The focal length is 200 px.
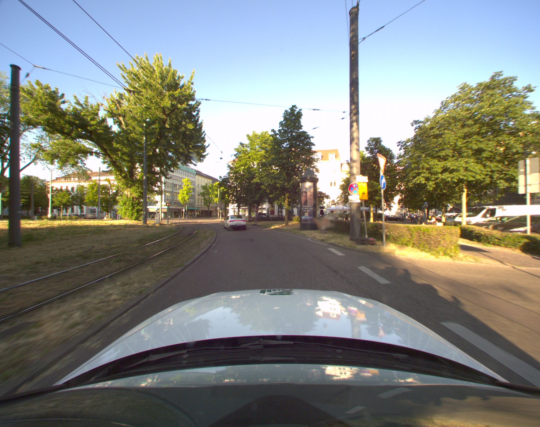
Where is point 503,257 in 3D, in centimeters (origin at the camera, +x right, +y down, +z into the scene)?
(735, 144, 647)

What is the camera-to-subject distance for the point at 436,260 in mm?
6174

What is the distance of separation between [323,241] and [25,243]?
494 inches

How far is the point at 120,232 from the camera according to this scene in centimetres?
1365

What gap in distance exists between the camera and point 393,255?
6.86 metres

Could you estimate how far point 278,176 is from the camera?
22808 mm

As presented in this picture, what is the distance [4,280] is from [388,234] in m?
12.4

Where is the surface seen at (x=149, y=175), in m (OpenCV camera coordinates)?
(-15.52, -4.58, 25.33)

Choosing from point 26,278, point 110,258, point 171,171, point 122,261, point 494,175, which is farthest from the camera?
point 171,171

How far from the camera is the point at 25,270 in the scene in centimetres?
541

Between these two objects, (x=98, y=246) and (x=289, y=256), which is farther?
(x=98, y=246)

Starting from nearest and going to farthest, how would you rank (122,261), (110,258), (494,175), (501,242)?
(122,261) → (110,258) → (501,242) → (494,175)

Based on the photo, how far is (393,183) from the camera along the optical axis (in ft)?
67.2

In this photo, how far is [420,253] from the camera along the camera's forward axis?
689 centimetres

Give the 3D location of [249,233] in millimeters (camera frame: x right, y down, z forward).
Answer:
(-1924, 1660, 15873)

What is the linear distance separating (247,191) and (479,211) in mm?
26139

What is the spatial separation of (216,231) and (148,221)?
13649 mm

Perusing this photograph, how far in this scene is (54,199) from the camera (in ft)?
151

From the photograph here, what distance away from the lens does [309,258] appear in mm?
6840

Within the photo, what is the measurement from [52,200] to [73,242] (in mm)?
62270

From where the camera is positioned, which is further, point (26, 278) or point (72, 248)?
point (72, 248)

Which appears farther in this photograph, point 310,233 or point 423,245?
point 310,233

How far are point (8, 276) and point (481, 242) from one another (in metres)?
16.4
